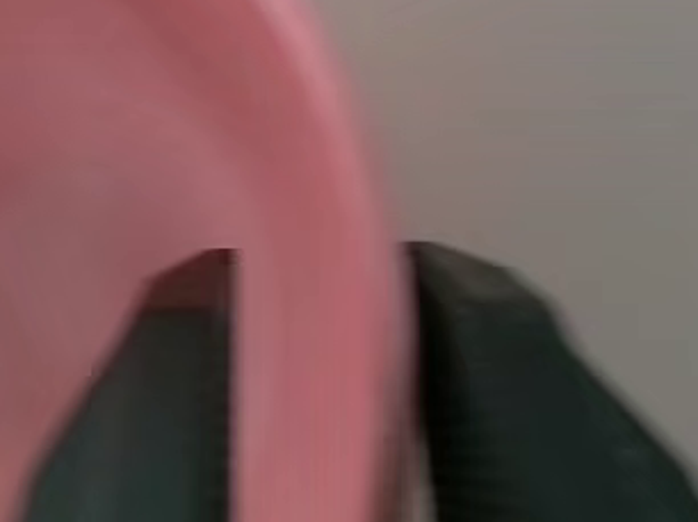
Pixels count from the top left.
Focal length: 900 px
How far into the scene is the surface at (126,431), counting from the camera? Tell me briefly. Roughly 6.6 centimeters from the viewpoint.
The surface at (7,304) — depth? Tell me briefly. Maybe 14.4 centimeters.
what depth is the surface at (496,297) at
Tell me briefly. I'd say 7.9 centimeters.
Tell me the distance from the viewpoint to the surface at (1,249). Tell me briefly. That's 14.3 centimeters.
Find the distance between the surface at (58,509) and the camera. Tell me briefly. Roughly 6.3 centimeters from the viewpoint.
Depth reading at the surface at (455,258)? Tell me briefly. Depth: 8.3 centimeters.
